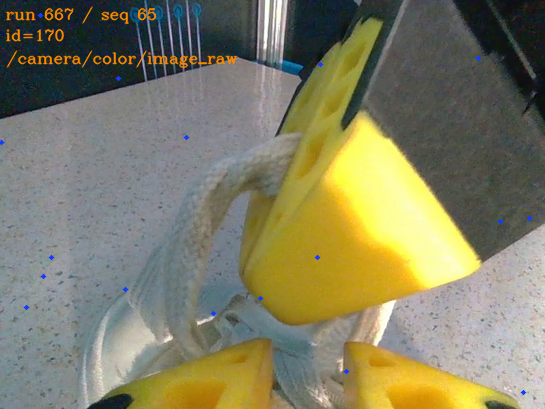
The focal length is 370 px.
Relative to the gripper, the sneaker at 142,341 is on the left.
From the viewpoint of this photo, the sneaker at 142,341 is 157mm away.
